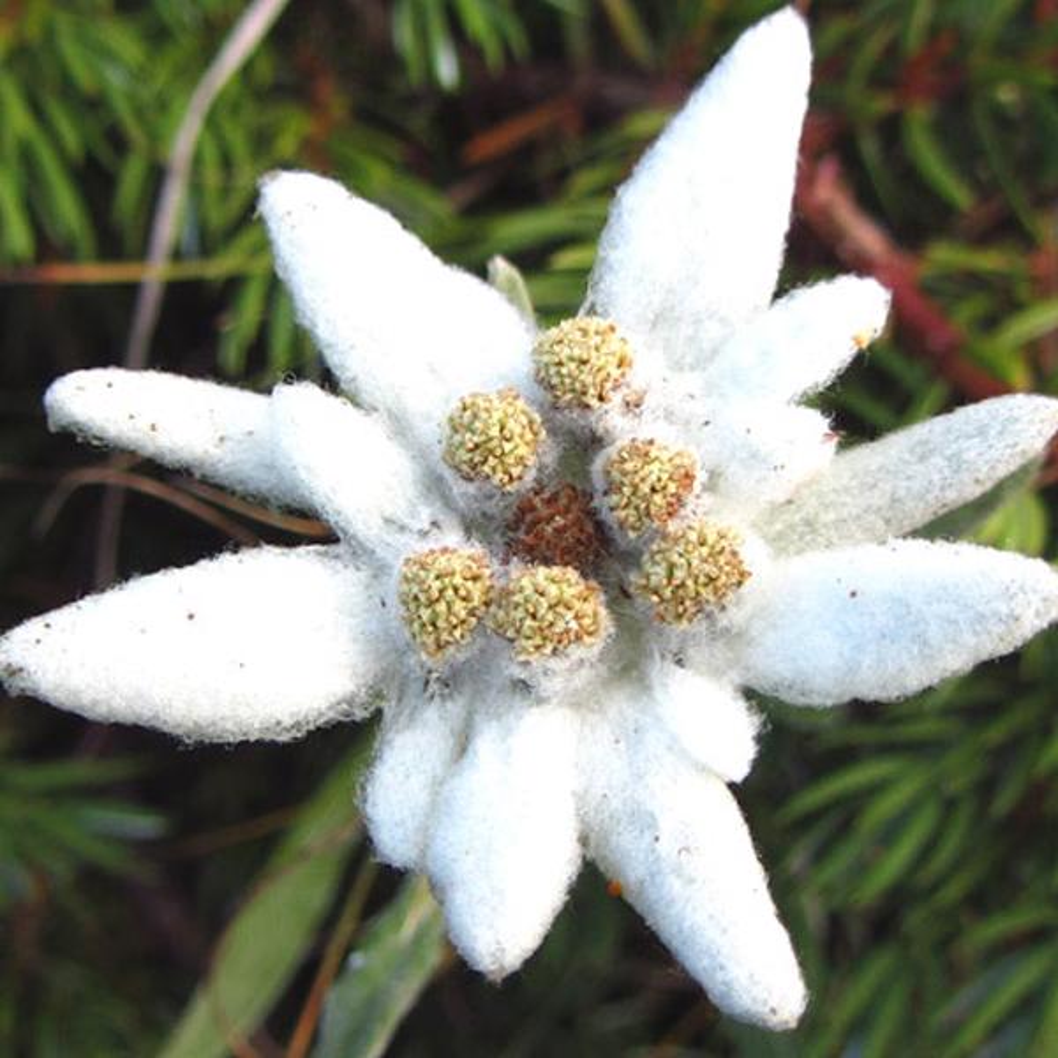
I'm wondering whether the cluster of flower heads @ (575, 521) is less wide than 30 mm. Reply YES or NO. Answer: YES.
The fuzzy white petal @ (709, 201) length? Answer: 18 mm.
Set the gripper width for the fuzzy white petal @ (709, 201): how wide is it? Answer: 8 mm.
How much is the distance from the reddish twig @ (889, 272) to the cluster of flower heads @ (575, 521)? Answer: 39 mm.
